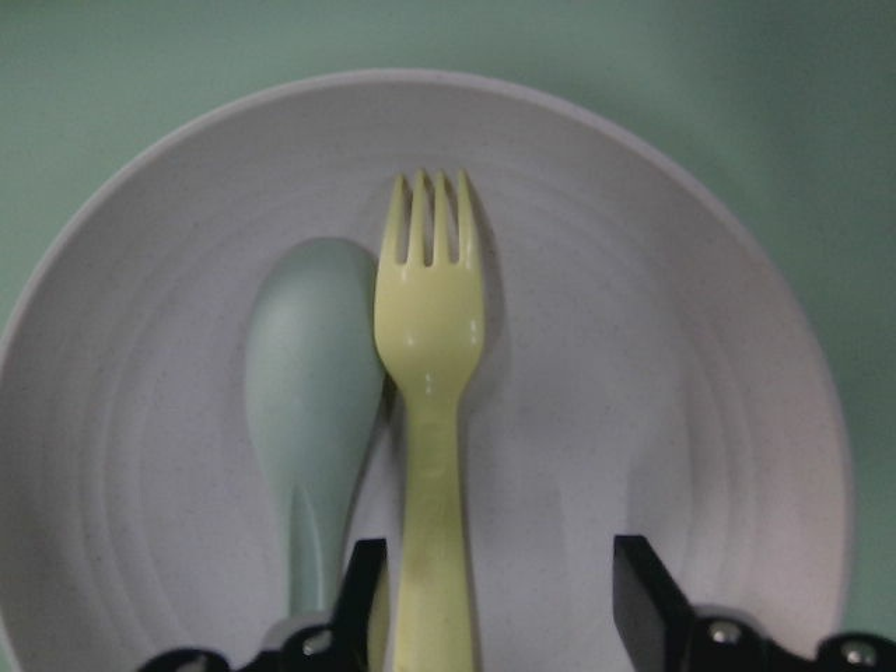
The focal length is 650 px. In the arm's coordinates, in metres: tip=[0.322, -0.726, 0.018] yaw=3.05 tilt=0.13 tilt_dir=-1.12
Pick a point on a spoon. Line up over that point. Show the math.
Spoon: at (312, 363)
Where the gripper would land: (499, 561)
Error right in the picture ≈ -0.043 m
Error up in the picture ≈ 0.052 m
Picture right, in the arm's axes = (cos(yaw), sin(yaw)) = (cos(3.05), sin(3.05)) = (-0.996, 0.091)
Picture up, in the arm's axes = (-sin(yaw), cos(yaw)) = (-0.091, -0.996)
Move = error right × picture right + error up × picture up = -0.043 × (-0.996, 0.091) + 0.052 × (-0.091, -0.996) = (0.038, -0.056) m
New position = tip + move = (0.322, -0.726) + (0.038, -0.056) = (0.360, -0.782) m
Distance to move = √(0.038² + (-0.056)²) = 0.068 m
Already lined up (within 0.02 m)? 0.068 ≥ 0.02, so no
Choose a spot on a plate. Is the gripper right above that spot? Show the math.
Plate: at (651, 398)
Where the gripper would land: (499, 561)
Error right in the picture ≈ 0.038 m
Error up in the picture ≈ 0.042 m
Picture right, in the arm's axes = (cos(yaw), sin(yaw)) = (cos(3.05), sin(3.05)) = (-0.996, 0.091)
Picture up, in the arm's axes = (-sin(yaw), cos(yaw)) = (-0.091, -0.996)
Move = error right × picture right + error up × picture up = 0.038 × (-0.996, 0.091) + 0.042 × (-0.091, -0.996) = (-0.042, -0.038) m
New position = tip + move = (0.322, -0.726) + (-0.042, -0.038) = (0.280, -0.764) m
Distance to move = √((-0.042)² + (-0.038)²) = 0.057 m
Lined up (within 0.02 m)? 0.057 ≥ 0.02, so no
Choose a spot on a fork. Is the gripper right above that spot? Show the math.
Fork: at (427, 304)
Where the gripper would land: (499, 561)
Error right in the picture ≈ -0.016 m
Error up in the picture ≈ 0.066 m
Picture right, in the arm's axes = (cos(yaw), sin(yaw)) = (cos(3.05), sin(3.05)) = (-0.996, 0.091)
Picture up, in the arm's axes = (-sin(yaw), cos(yaw)) = (-0.091, -0.996)
Move = error right × picture right + error up × picture up = -0.016 × (-0.996, 0.091) + 0.066 × (-0.091, -0.996) = (0.010, -0.067) m
New position = tip + move = (0.322, -0.726) + (0.010, -0.067) = (0.332, -0.793) m
Distance to move = √(0.010² + (-0.067)²) = 0.068 m
Lined up (within 0.02 m)? 0.068 ≥ 0.02, so no
